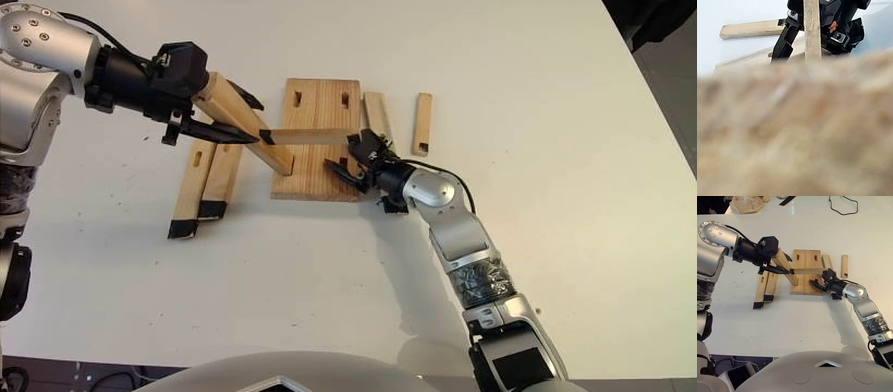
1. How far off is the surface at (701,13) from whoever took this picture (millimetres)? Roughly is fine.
406
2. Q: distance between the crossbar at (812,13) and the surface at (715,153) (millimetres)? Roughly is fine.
151
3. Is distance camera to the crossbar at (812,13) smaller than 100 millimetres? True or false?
false
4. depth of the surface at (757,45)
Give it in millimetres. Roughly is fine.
328
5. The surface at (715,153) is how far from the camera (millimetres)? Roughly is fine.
93
